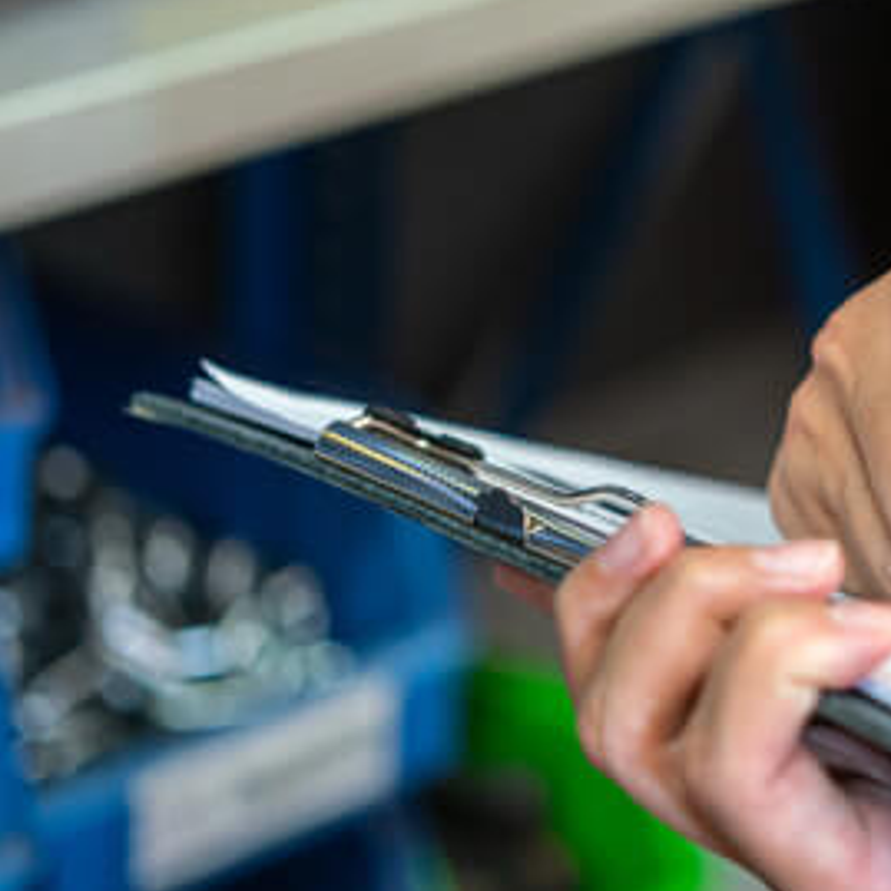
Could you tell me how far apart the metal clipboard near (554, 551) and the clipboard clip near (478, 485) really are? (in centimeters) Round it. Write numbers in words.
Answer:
two centimetres
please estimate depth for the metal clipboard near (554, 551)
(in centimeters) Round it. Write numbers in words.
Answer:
seventy-nine centimetres
